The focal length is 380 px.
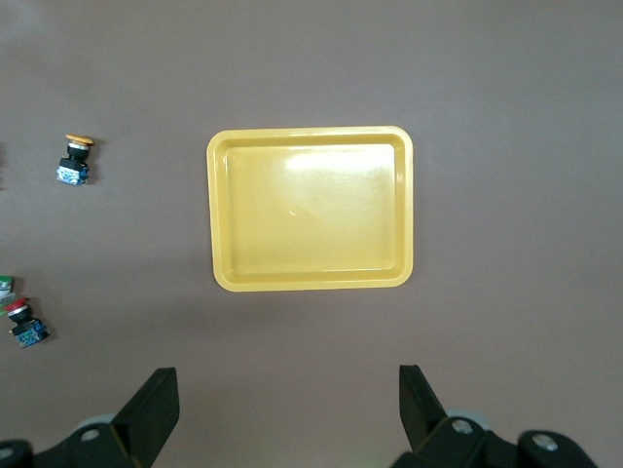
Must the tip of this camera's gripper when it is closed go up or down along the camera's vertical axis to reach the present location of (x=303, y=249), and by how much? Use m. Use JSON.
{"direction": "up", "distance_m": 0.037}

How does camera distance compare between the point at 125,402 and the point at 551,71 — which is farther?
the point at 125,402

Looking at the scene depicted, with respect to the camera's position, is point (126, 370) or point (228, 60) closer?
point (228, 60)

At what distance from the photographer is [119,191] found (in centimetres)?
63.9

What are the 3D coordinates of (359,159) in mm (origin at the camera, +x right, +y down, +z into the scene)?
(77, -128, 632)

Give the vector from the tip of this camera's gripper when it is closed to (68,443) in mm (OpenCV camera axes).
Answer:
(-55, -4, -63)

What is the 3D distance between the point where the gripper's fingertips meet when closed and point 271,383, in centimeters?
55.9

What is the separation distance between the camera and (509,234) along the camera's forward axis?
2.123 feet

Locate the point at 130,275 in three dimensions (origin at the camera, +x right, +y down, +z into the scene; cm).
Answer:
(-32.0, 7.0, 65.6)

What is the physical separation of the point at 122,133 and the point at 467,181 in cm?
58.8

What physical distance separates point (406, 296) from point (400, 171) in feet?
0.714

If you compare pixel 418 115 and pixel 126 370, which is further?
pixel 126 370

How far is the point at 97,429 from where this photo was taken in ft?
0.348

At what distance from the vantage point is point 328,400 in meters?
0.682

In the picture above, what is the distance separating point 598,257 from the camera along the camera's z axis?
0.651 meters

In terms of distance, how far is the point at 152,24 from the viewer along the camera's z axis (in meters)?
0.607

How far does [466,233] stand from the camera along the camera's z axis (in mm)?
647

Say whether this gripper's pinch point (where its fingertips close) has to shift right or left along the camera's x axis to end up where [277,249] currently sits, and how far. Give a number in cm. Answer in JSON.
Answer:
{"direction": "left", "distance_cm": 5.1}

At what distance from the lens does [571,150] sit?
0.630m

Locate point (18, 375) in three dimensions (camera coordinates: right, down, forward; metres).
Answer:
(-0.536, 0.255, 0.678)

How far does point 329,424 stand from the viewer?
68.8 cm

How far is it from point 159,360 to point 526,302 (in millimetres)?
662

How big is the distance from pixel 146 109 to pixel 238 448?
2.043ft

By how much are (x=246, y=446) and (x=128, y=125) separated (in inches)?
23.91

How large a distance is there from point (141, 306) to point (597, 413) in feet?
2.784
